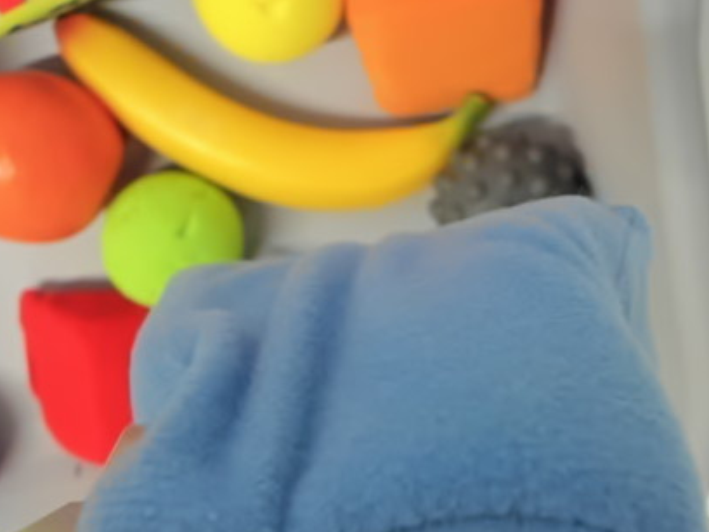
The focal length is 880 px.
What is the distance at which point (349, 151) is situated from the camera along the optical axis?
38.1 centimetres

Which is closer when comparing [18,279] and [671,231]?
[671,231]

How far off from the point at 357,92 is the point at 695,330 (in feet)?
0.577

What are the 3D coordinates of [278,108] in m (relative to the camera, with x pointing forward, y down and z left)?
(0.402, -0.069, 0.034)

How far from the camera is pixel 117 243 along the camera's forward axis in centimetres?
37.3

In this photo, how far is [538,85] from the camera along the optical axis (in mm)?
382

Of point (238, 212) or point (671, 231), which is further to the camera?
point (238, 212)

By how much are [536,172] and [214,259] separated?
133 mm

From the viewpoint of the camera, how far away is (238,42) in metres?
0.346

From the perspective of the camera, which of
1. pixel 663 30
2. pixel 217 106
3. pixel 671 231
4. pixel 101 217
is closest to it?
pixel 663 30

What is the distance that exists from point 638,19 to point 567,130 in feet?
0.342

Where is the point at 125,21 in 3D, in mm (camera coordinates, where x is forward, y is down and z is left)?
(390, -103, 97)

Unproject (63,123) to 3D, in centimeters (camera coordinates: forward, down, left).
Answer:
(35.9, -5.5, 11.2)

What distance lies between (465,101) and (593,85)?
0.065m

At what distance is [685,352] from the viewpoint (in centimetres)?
30.8

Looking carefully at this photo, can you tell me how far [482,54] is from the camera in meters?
0.357

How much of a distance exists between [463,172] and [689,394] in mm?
121

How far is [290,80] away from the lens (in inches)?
15.61

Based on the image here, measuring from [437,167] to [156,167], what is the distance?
123 millimetres

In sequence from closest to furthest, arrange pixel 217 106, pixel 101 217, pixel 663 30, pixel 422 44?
pixel 663 30
pixel 422 44
pixel 217 106
pixel 101 217

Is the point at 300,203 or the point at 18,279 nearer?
the point at 300,203

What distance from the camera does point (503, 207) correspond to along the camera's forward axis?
351 millimetres

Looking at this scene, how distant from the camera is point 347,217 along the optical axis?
1.355ft
